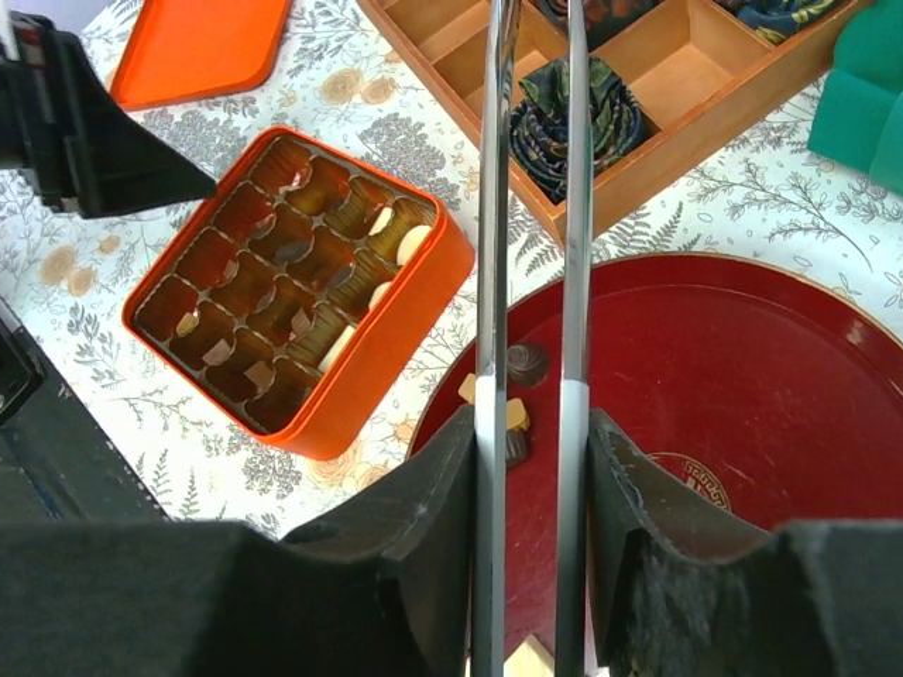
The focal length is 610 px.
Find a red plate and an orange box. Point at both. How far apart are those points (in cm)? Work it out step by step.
Red plate: pixel (773, 398), depth ≈ 34.0 cm
Orange box: pixel (263, 309), depth ≈ 42.7 cm
Offset in the image plane ≈ 32.9 cm
Depth offset = 42.7 - 34.0 = 8.7 cm
Distance = √(offset in the image plane² + depth offset²) = √(32.9² + 8.7²) = 34.0 cm
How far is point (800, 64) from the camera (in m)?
0.385
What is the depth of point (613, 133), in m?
0.371
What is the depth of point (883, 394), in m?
0.326
